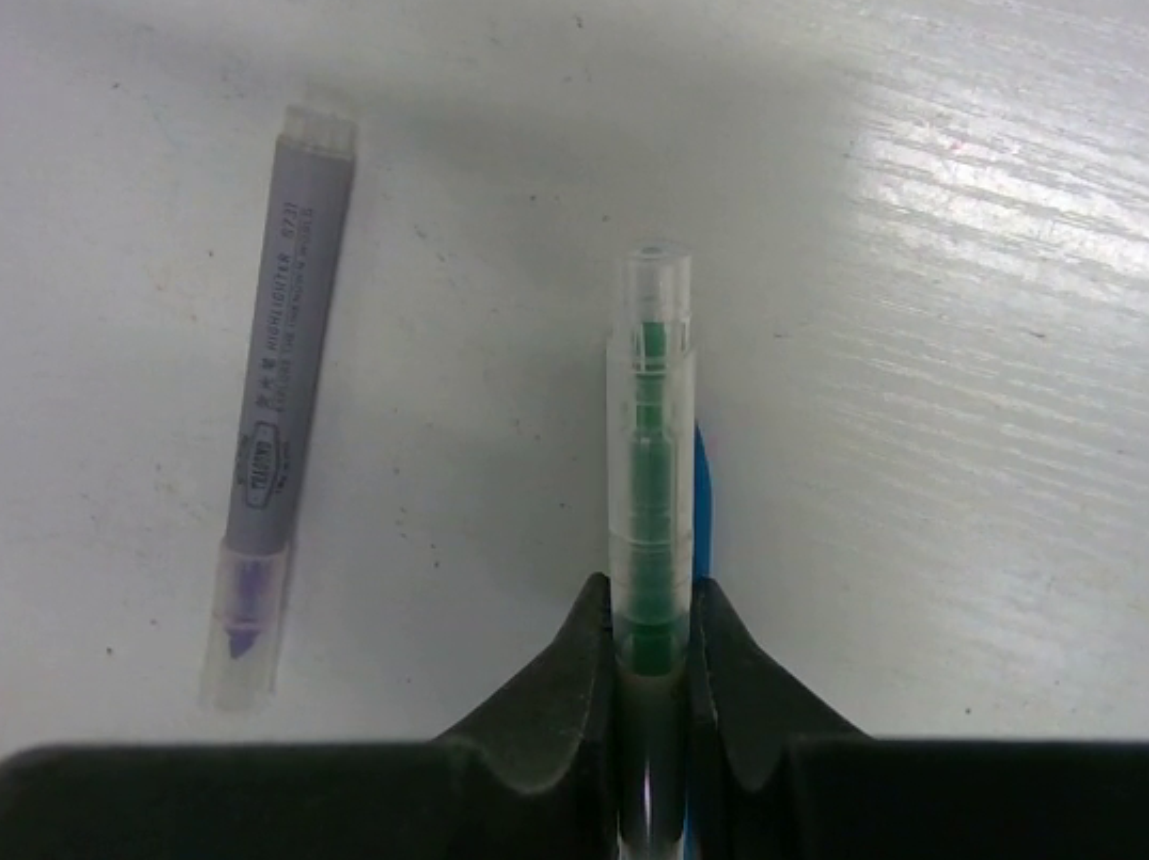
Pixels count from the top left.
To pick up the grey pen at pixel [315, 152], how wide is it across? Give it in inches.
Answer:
0.5 inches
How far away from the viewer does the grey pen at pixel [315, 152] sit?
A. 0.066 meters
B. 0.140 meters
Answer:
B.
